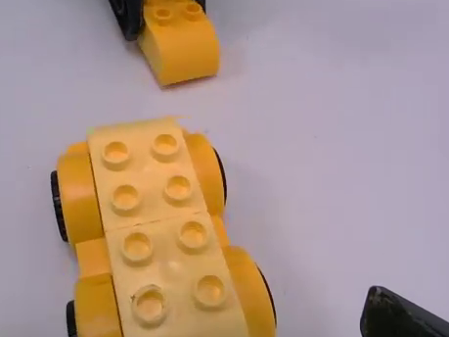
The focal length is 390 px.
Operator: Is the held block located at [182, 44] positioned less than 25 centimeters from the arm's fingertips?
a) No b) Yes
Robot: b
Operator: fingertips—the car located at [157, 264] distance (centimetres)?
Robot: 1.5 centimeters
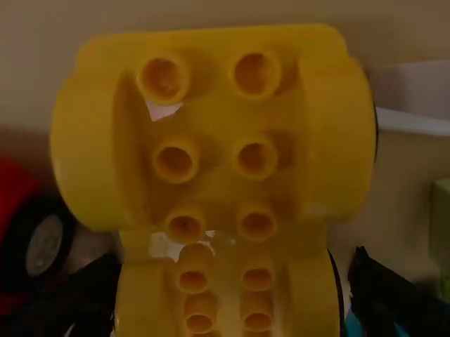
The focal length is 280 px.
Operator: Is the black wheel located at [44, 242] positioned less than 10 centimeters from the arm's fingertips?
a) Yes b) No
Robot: a
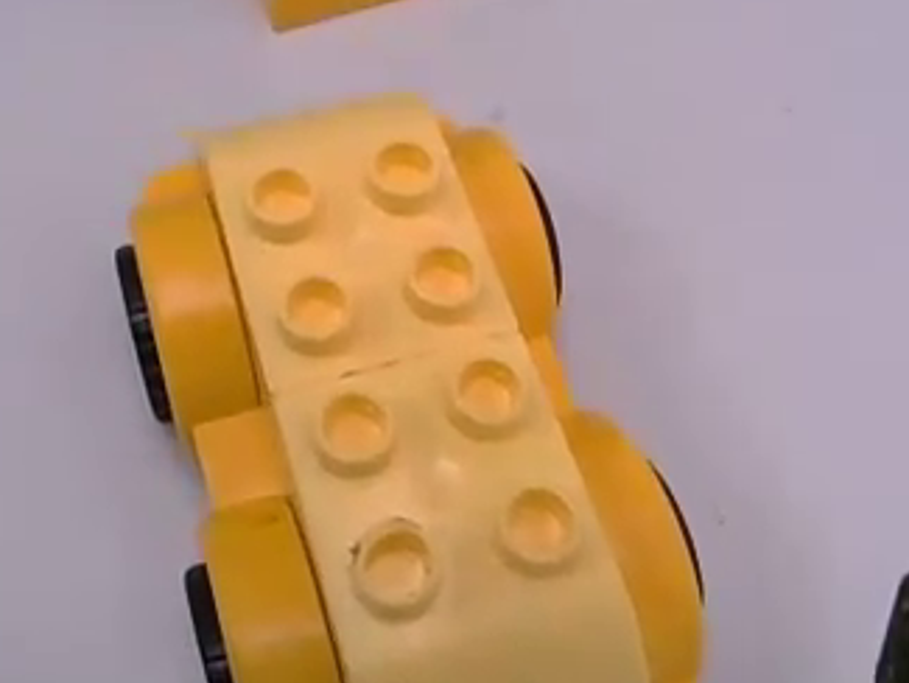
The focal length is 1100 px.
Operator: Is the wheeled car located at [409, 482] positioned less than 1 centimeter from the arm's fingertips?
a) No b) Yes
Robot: a
